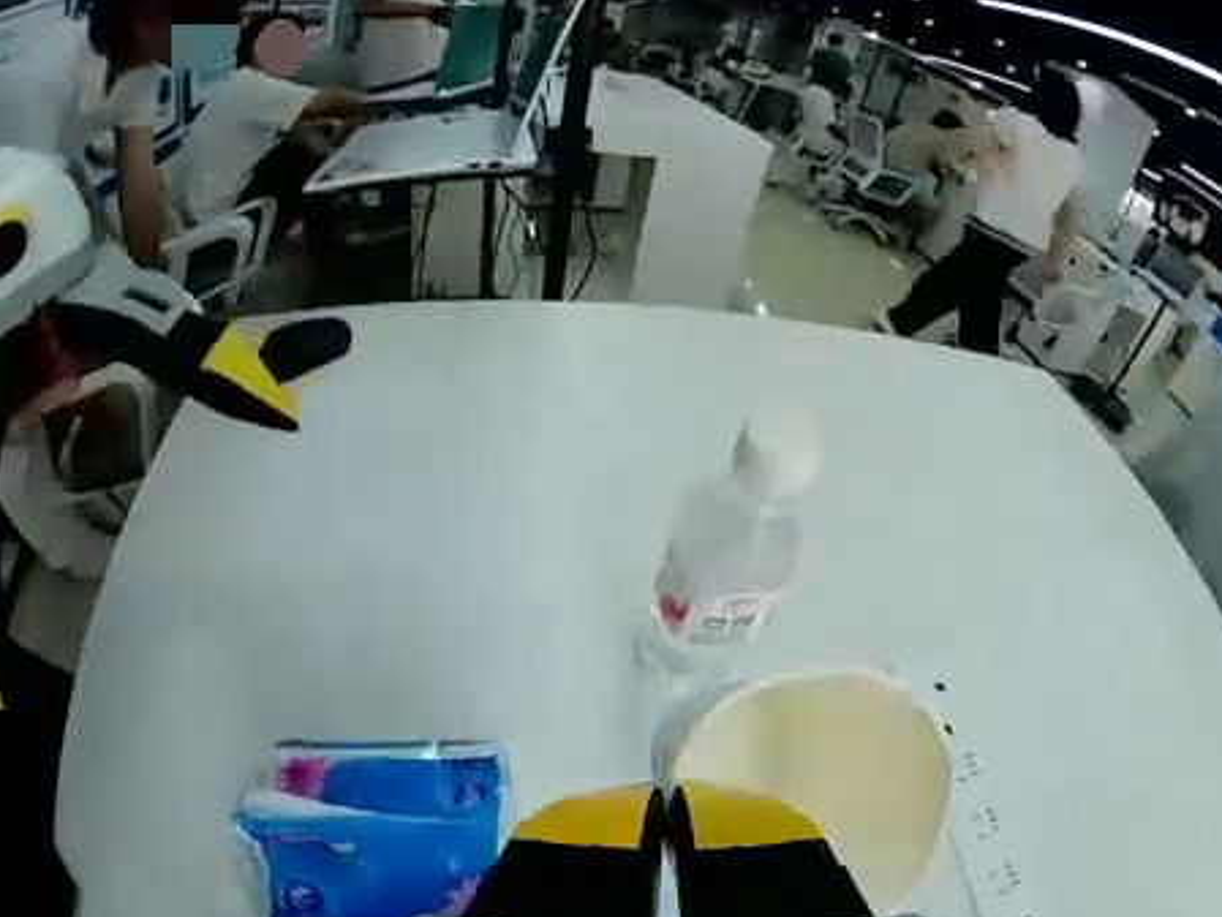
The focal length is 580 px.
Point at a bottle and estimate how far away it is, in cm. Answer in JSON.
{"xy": [730, 559], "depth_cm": 24.6}
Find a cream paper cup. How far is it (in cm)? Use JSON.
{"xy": [853, 733], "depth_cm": 12.8}
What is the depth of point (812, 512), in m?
0.46
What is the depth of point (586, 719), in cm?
31.4
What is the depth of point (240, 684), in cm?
27.6
